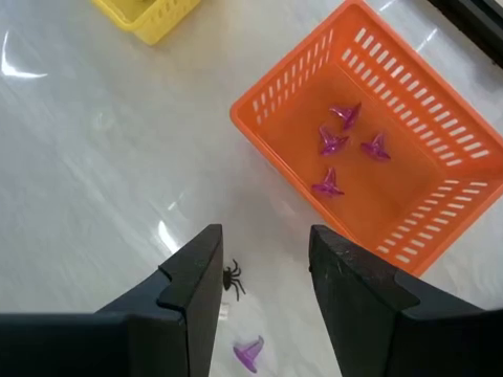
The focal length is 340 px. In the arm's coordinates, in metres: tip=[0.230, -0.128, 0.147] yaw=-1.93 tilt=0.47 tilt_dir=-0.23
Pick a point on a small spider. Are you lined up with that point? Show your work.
Small spider: pixel (234, 278)
Spot straight below the gripper: (270, 232)
Error right in the picture ≈ -0.027 m
Error up in the picture ≈ -0.035 m
Picture right, in the arm's axes = (cos(yaw), sin(yaw)) = (cos(-1.93), sin(-1.93)) = (-0.352, -0.936)
Picture up, in the arm's axes = (-sin(yaw), cos(yaw)) = (0.936, -0.352)
Move = error right · picture right + error up · picture up = -0.027 · (-0.352, -0.936) + (-0.035) · (0.936, -0.352) = (-0.023, 0.038) m
Goal = tip + move = (0.230, -0.128) + (-0.023, 0.038) = (0.207, -0.090) m
Length of the move = √((-0.023)² + 0.038²) = 0.044 m
Lined up (within 0.02 m)? 0.044 ≥ 0.02, so no
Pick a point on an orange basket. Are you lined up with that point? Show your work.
Orange basket: pixel (380, 147)
Spot straight below the gripper: (270, 232)
Error right in the picture ≈ 0.085 m
Error up in the picture ≈ 0.064 m
Picture right, in the arm's axes = (cos(yaw), sin(yaw)) = (cos(-1.93), sin(-1.93)) = (-0.352, -0.936)
Picture up, in the arm's axes = (-sin(yaw), cos(yaw)) = (0.936, -0.352)
Move = error right · picture right + error up · picture up = 0.085 · (-0.352, -0.936) + 0.064 · (0.936, -0.352) = (0.030, -0.102) m
Goal = tip + move = (0.230, -0.128) + (0.030, -0.102) = (0.260, -0.230) m
Length of the move = √(0.030² + (-0.102)²) = 0.106 m
Lined up (within 0.02 m)? 0.106 ≥ 0.02, so no
